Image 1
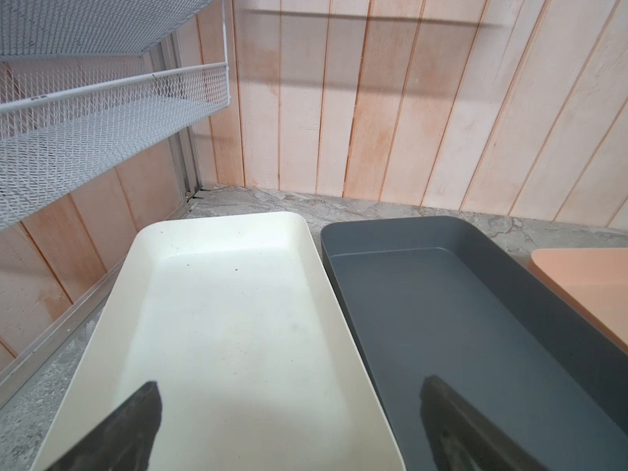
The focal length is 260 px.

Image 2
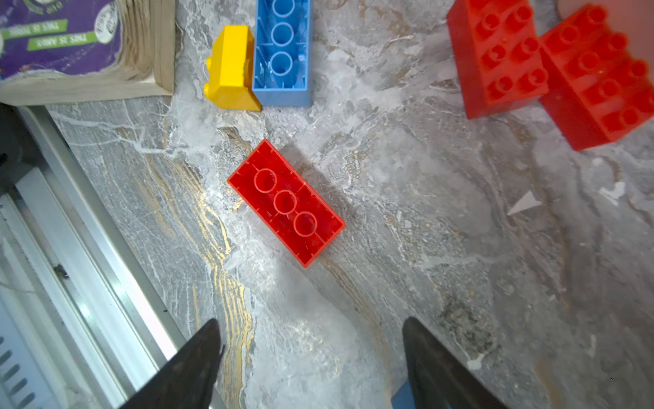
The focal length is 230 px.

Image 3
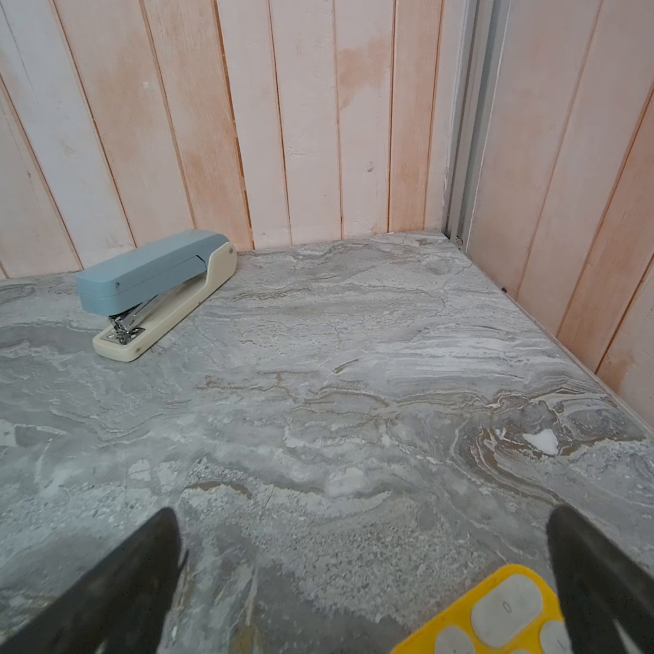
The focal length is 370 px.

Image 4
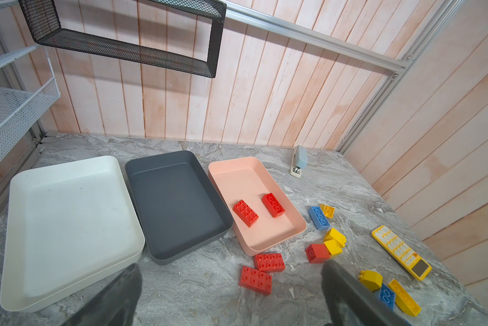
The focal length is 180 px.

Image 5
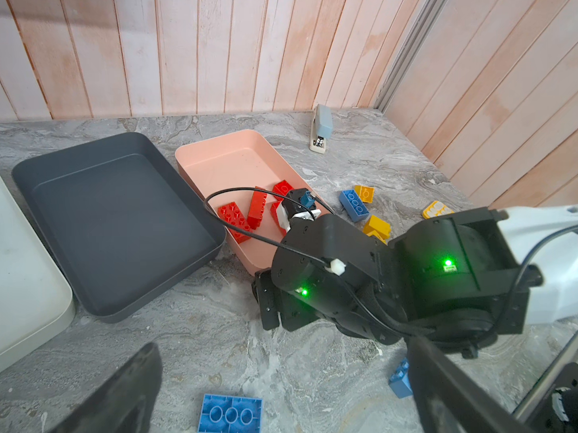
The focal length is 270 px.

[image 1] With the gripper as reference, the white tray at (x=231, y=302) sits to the left.
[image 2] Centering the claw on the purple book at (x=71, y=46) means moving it 5.6in to the left and 4.1in up.
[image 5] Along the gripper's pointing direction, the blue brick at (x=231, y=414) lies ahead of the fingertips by 3.9in.
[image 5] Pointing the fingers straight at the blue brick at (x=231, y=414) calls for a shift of 2.1in to the left and 9.0in down.
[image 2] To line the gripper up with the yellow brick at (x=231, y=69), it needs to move 1.6in to the left.
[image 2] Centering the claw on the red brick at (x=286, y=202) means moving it 0.5in to the left and 1.1in up.
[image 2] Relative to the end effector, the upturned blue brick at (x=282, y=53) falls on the left.
